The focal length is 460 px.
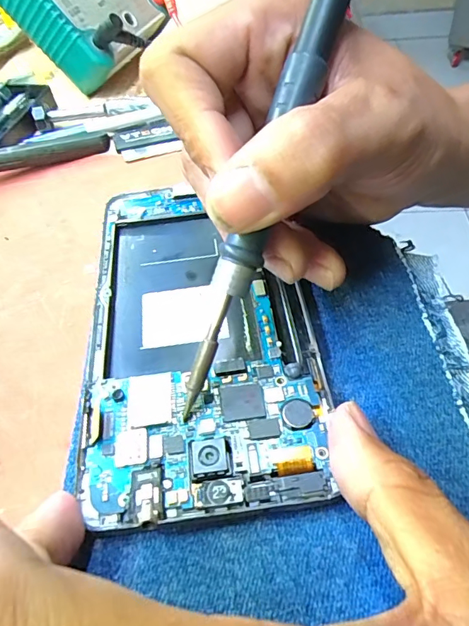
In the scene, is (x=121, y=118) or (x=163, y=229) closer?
(x=163, y=229)

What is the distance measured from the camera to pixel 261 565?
0.391ft

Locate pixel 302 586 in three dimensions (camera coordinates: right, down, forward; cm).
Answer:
(1.7, 6.8, 11.5)

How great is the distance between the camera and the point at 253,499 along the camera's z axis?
12.5cm

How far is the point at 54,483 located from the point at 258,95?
0.136 metres

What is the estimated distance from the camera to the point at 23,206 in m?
0.236

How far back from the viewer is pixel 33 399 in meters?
0.161

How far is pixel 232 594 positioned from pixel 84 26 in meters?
0.324

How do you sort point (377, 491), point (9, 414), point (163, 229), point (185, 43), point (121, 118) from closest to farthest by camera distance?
1. point (377, 491)
2. point (185, 43)
3. point (9, 414)
4. point (163, 229)
5. point (121, 118)

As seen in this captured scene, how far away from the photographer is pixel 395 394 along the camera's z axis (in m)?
0.147

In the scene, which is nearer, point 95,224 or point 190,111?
point 190,111

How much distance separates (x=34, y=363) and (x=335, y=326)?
0.366 feet

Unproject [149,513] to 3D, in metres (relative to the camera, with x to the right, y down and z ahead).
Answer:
(-0.023, 0.054, 0.123)

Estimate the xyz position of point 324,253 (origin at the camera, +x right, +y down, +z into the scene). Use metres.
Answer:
(0.030, -0.020, 0.153)

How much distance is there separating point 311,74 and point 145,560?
0.141 m

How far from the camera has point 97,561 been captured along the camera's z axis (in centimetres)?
12.4

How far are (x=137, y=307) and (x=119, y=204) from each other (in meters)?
0.062

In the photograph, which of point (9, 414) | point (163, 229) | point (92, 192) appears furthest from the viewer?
point (92, 192)

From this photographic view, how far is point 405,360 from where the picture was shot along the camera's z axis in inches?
6.08

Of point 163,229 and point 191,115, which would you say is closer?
point 191,115

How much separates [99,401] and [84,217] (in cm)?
11.2

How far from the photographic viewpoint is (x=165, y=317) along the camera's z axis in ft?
0.569

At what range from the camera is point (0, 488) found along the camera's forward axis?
0.463 ft
